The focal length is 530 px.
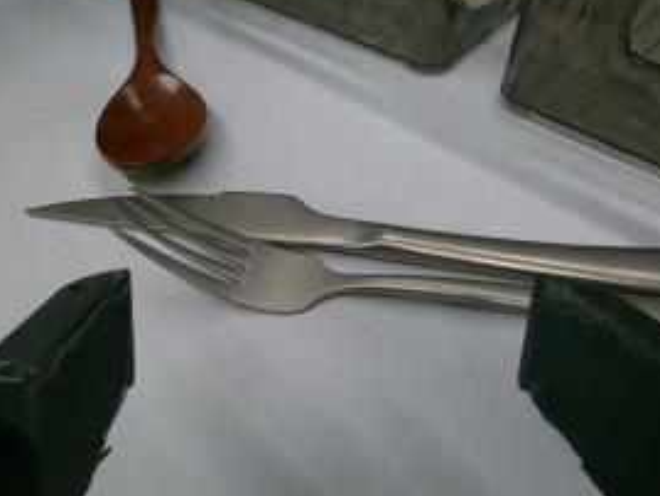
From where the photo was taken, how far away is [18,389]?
57mm

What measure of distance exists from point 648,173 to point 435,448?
0.383 feet

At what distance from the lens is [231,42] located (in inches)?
9.62

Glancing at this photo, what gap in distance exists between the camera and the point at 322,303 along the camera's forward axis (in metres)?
0.152

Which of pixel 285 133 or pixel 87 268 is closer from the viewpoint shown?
pixel 87 268

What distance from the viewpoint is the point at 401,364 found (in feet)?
0.457

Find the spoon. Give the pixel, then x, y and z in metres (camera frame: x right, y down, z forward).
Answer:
[150,101], at (-0.068, -0.055, 0.196)

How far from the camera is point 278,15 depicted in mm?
257

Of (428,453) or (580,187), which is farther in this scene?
(580,187)

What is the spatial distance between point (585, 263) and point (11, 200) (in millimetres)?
191

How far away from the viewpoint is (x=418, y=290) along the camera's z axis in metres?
0.150

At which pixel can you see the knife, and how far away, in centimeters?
(442, 244), 15.9 centimeters

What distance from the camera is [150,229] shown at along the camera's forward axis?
17.0 centimetres

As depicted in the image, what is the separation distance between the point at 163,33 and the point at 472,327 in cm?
20.4

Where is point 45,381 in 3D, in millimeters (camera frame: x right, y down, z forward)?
(-34, 16, 60)

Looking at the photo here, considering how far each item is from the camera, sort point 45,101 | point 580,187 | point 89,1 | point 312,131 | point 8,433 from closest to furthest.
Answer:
1. point 8,433
2. point 580,187
3. point 312,131
4. point 45,101
5. point 89,1

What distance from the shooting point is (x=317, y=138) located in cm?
19.8

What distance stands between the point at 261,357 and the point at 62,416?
79 millimetres

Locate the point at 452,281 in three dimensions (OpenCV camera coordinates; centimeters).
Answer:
(3.3, 0.9, 15.0)
